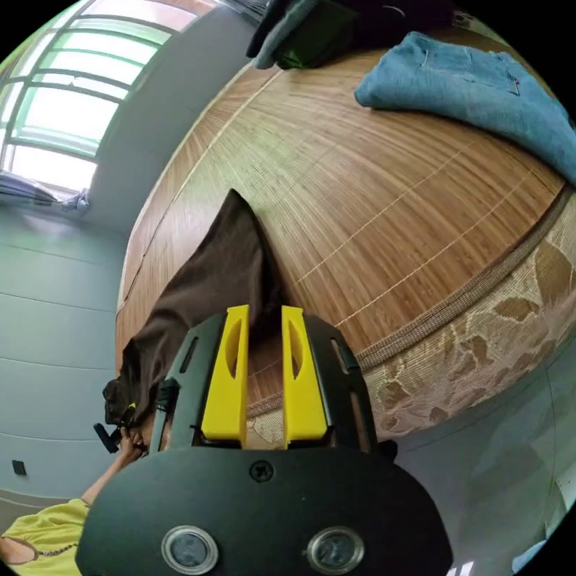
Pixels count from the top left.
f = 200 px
If you measured from the camera, would the spot at <248, 142> or the spot at <258, 388> be closer? the spot at <258, 388>
If you measured from the camera, would the spot at <352, 302> or the spot at <395, 311> be closer? the spot at <395, 311>
If you measured from the camera, would the spot at <374, 293> or the spot at <111, 215> be closer? the spot at <374, 293>
camera to the spot at <94, 386> distance pls 109.6 cm
Based on this photo, what's the distance between the spot at <352, 302> and the spot at <248, 142>? 52.1 cm
